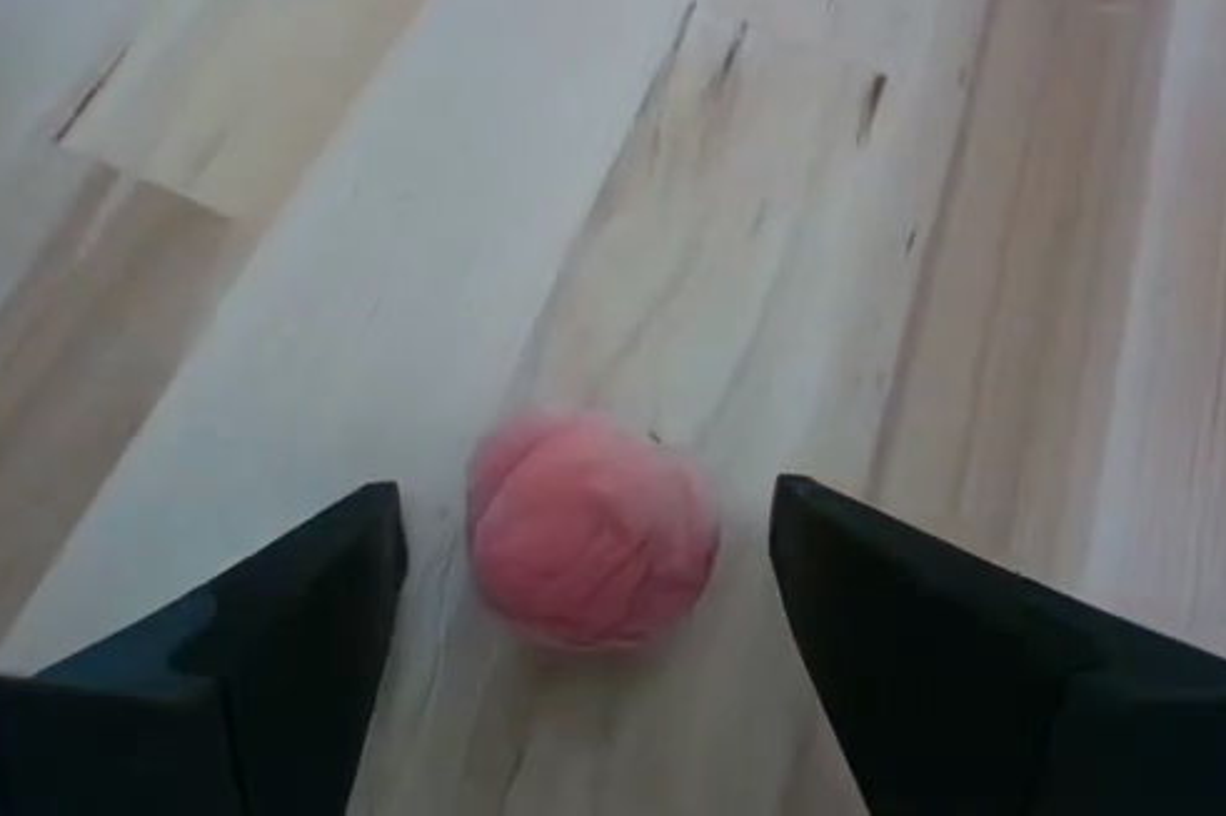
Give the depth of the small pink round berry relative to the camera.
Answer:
Looks like 9.2 centimeters.
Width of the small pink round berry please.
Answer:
roughly 3.0 centimeters
